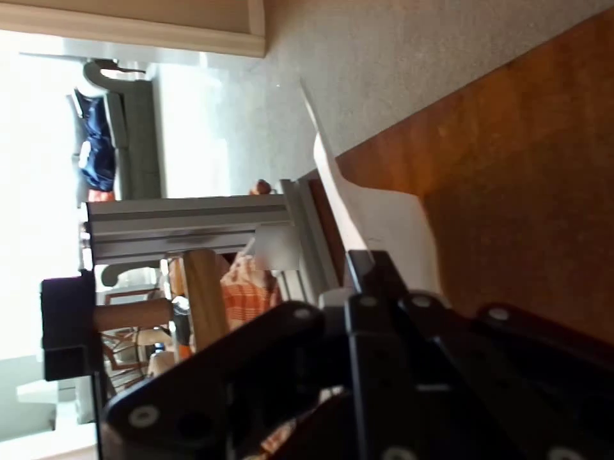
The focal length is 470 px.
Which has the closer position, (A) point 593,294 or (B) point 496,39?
(A) point 593,294

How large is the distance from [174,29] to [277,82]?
1.892 ft

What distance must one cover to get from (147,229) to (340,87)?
156.4cm

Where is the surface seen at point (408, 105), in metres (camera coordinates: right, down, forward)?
(0.329, -0.407, 1.558)

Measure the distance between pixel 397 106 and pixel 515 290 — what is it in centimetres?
135.0

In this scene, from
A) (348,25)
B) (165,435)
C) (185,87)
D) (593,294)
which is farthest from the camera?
(185,87)

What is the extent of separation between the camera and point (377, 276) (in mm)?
147

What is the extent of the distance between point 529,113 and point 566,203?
67 mm

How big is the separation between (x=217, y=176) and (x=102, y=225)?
3.028m

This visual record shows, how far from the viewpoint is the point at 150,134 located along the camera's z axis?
16.398 feet

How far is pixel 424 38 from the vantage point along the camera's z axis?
147.9 cm

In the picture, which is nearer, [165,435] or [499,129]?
[165,435]

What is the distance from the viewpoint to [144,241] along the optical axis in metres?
0.496

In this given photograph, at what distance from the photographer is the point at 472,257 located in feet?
1.232

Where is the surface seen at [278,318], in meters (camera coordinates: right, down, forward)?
(-0.007, 0.022, 0.117)

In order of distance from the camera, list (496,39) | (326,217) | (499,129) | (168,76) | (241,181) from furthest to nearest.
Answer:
(168,76) > (241,181) > (496,39) > (326,217) > (499,129)

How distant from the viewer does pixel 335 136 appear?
1967 mm

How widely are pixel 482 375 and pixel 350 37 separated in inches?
74.97

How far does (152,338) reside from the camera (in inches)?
50.36

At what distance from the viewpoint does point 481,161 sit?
1.190 ft

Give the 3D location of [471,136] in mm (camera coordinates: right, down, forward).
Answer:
(126, -72, 370)

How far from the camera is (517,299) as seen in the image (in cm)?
34.2

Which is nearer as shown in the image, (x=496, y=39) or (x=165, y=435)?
(x=165, y=435)
